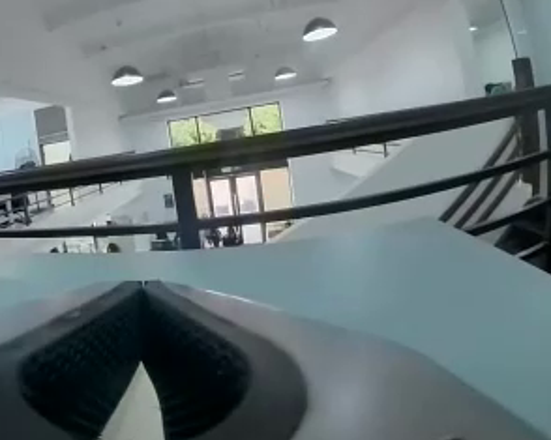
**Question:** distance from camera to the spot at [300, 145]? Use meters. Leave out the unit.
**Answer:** 0.81

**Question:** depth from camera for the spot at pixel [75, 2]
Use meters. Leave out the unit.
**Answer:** 2.93

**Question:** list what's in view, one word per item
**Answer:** Gripper, railing, lamps, doors, windows, ceiling, walls

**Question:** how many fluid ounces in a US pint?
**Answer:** There are 16 US fluid ounces in a US pint.

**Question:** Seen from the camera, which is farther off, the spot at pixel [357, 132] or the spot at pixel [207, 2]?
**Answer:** spot at pixel [207, 2]

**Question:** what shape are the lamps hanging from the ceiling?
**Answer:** They're dome-shaped, like upside-down bowls.

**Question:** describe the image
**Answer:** A tilted view past the gripper and over a dark railing into a bright white indoor space, with hanging lamps and tall glass doors at the far end.

